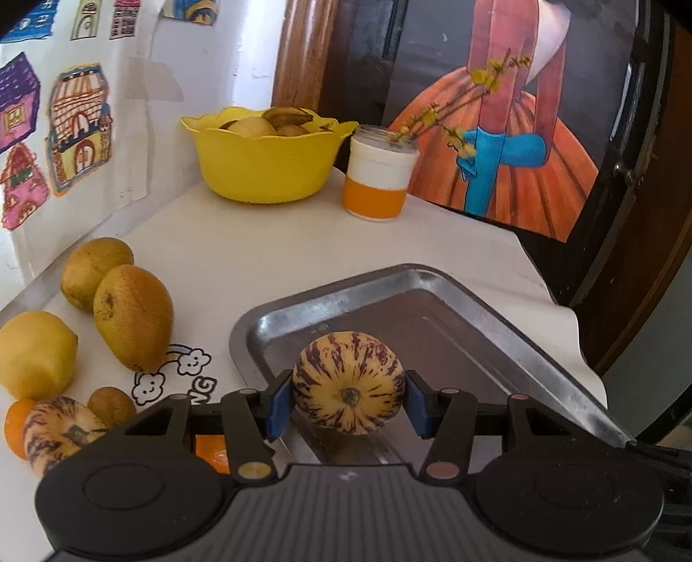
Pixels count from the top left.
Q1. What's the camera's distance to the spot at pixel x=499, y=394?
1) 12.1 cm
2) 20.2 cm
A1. 2)

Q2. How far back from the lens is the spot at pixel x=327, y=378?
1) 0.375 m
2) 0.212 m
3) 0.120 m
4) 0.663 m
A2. 3)

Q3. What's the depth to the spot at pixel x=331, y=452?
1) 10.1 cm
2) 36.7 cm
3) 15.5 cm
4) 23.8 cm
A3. 3)

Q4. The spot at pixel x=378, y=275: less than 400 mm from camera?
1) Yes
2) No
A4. 1)

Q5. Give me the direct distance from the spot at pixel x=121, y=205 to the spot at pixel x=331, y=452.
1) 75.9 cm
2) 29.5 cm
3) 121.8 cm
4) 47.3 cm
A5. 2)

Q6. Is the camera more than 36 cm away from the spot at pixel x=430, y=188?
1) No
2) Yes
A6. 2)

